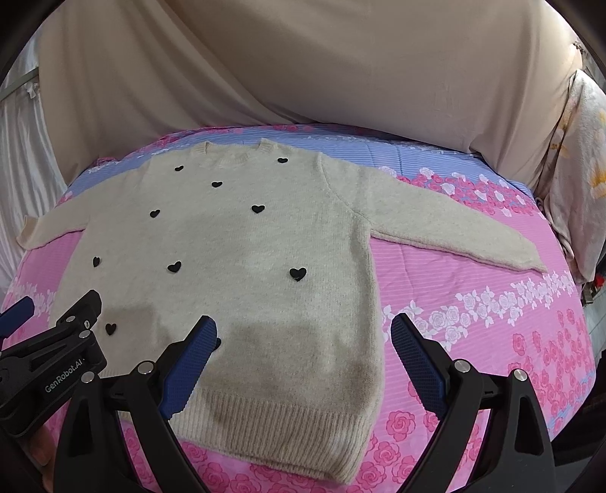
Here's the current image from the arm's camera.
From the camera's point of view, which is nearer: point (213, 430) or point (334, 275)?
point (213, 430)

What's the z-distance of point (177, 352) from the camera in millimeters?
77

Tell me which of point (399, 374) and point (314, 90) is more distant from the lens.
point (314, 90)

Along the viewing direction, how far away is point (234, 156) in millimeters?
440

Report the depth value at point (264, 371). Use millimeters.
212

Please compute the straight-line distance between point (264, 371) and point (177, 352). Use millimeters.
156

